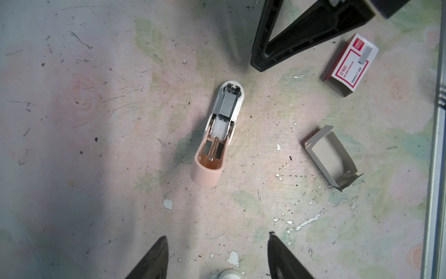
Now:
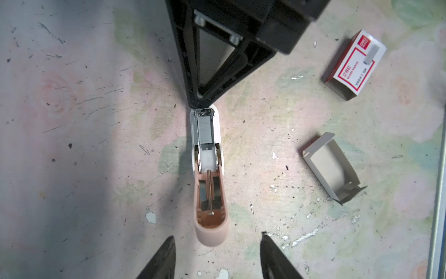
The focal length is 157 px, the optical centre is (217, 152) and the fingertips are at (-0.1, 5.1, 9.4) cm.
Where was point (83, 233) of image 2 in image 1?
[107, 218]
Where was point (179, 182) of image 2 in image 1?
[193, 172]
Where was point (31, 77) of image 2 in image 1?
[62, 78]
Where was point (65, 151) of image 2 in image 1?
[91, 144]
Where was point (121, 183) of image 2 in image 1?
[141, 172]
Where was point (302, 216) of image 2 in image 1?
[305, 202]
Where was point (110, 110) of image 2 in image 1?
[131, 107]
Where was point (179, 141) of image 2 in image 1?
[193, 135]
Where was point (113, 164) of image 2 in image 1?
[134, 156]
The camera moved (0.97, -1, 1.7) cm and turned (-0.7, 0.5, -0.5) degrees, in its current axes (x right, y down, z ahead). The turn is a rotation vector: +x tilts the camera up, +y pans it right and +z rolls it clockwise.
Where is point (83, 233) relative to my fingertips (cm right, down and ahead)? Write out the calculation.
In image 1: (107, 218)
Lens distortion: small
Without the rotation = (107, 218) rotated by (0.7, -0.5, 0.5) degrees = (105, 215)
Shift in x = 105 − 83 = 22 px
Pixels from centre = 105 − 217 = -112 px
Depth = (focal length × move right − pixels from centre × move ahead) ÷ shift = (157 × 0.97 − (-112) × 1.7) ÷ 22 = (152.29 − (-190.4)) ÷ 22 = 342.69 ÷ 22 = 15.6 cm
Right of the camera ≈ -13.3 cm
Down from the camera ≈ 7.5 cm
Offset = (right, down, depth) − fingertips = (-13.3, 7.5, 15.6) − (-0.1, 5.1, 9.4) = (-13.2, 2.4, 6.2) cm
Between the fingers? no
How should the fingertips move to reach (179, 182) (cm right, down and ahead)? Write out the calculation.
In image 1: (193, 172)
Lens distortion: small
Without the rotation = (193, 172) rotated by (0.7, -0.5, 0.5) degrees = (191, 170)
Shift in x = 191 − 179 = 12 px
Pixels from centre = 191 − 217 = -26 px
Depth = (focal length × move right − pixels from centre × move ahead) ÷ shift = (157 × 0.97 − (-26) × 1.7) ÷ 12 = (152.29 − (-44.2)) ÷ 12 = 196.49 ÷ 12 = 16.4 cm
Right of the camera ≈ -3.9 cm
Down from the camera ≈ 2.9 cm
Offset = (right, down, depth) − fingertips = (-3.9, 2.9, 16.4) − (-0.1, 5.1, 9.4) = (-3.8, -2.2, 7.0) cm
Between the fingers? no
